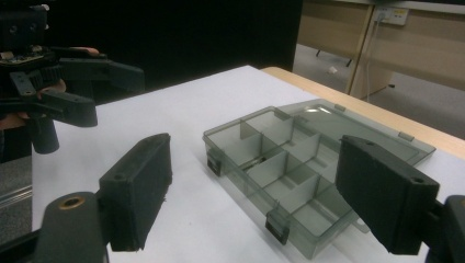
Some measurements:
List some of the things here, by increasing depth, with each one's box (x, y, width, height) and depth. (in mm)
clear plastic compartment box: [203, 100, 231, 159], 295 mm
white power outlet: [374, 7, 35, 18], 1402 mm

